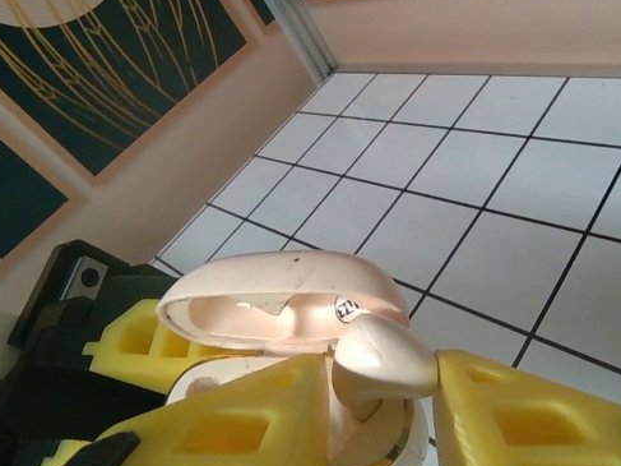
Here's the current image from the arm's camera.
Query: The pale cream earbud: how wide?
Result: around 1.7 cm
Query: Can you tell how far the lid located at (x=283, y=303) is from the camera?
Result: around 9.9 cm
Query: Depth reading at the pale cream earbud?
Result: around 8.2 cm
